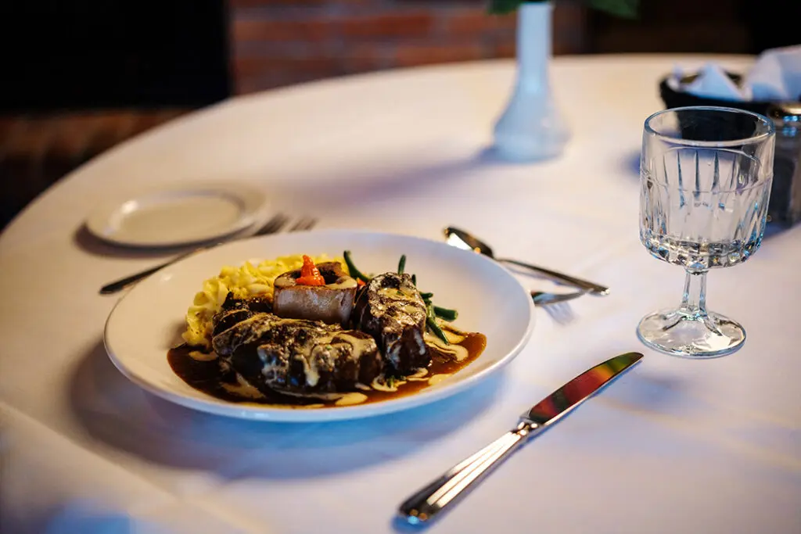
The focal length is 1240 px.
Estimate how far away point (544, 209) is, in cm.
101.2
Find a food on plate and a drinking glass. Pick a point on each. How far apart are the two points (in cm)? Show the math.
Food on plate: at (319, 335), depth ≈ 70.5 cm
Drinking glass: at (702, 214), depth ≈ 76.7 cm
Gap in the image plane ≈ 24.4 cm
Depth gap = 76.7 − 70.5 = 6.2 cm
Straight-line distance = √(gap in the image plane² + depth gap²) = √(24.4² + 6.2²) = 25.2 cm
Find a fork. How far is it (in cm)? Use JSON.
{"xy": [262, 231], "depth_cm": 98.2}
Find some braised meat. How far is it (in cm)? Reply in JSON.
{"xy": [299, 354], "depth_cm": 69.1}
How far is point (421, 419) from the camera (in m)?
0.705
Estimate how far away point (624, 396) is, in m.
0.724
